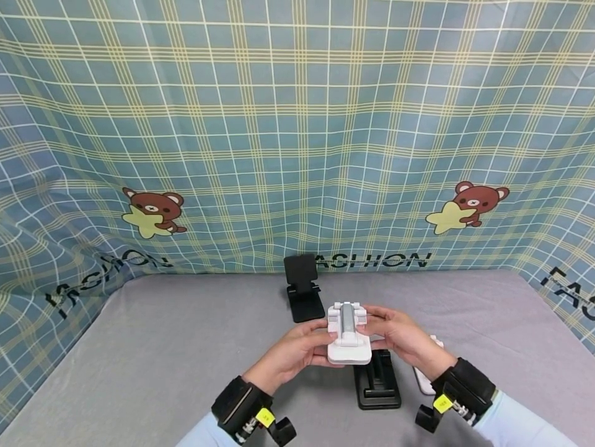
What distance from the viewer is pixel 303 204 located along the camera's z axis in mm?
598

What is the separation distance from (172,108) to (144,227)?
0.954 feet

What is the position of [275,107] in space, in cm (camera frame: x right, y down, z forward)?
(-3.3, -19.4, 44.6)

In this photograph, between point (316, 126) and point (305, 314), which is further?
point (305, 314)

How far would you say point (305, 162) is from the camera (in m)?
0.514

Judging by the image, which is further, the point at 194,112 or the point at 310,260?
the point at 310,260

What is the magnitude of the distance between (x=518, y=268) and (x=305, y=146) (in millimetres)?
657

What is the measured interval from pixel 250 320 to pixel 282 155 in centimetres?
39.4

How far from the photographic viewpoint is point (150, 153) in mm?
484

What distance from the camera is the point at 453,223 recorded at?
60.0 cm

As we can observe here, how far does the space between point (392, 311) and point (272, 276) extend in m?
0.381

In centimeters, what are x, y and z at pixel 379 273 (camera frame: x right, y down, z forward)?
(21.4, 14.3, 74.4)

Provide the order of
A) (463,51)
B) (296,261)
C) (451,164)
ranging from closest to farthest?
(463,51), (451,164), (296,261)

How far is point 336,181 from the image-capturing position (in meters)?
0.563

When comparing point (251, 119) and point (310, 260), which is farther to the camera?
point (310, 260)

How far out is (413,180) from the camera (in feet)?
1.724

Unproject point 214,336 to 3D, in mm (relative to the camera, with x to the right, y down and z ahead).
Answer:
(-167, 254, 609)

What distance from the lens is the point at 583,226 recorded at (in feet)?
1.850

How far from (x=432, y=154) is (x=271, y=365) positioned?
1.462ft

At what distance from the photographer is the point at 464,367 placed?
357 millimetres

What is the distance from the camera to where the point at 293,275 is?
63.0 centimetres

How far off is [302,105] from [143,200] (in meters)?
0.344

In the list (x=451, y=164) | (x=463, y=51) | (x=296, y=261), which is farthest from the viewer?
(x=296, y=261)
